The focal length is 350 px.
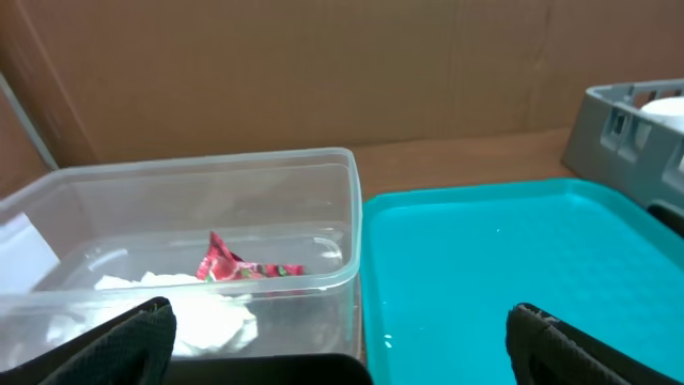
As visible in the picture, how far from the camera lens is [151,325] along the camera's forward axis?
8.3 cm

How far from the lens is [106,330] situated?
2.78 inches

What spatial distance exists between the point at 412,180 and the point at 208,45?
0.38 m

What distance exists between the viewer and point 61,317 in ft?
0.70

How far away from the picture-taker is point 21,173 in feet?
2.02

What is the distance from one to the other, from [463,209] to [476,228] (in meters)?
0.04

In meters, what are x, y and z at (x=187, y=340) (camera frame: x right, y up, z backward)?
(-0.109, -0.103, -0.241)

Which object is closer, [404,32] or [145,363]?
[145,363]

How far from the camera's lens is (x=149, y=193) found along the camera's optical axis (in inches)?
14.34

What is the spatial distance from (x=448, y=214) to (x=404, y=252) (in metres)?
0.09

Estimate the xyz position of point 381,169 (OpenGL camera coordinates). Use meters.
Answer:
(0.057, 0.037, -0.532)

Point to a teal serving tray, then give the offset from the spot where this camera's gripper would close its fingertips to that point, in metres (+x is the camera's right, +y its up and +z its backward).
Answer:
(513,266), offset (0.162, -0.036, -0.233)

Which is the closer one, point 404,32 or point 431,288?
point 431,288

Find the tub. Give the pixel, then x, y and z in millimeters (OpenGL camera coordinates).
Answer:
(320,193), at (-26, 1, -372)

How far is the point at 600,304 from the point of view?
0.28 meters

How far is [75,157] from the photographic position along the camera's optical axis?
2.095 feet

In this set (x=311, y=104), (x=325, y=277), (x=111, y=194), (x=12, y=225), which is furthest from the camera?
(x=311, y=104)

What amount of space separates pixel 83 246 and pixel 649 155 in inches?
24.21

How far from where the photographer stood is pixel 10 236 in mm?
305
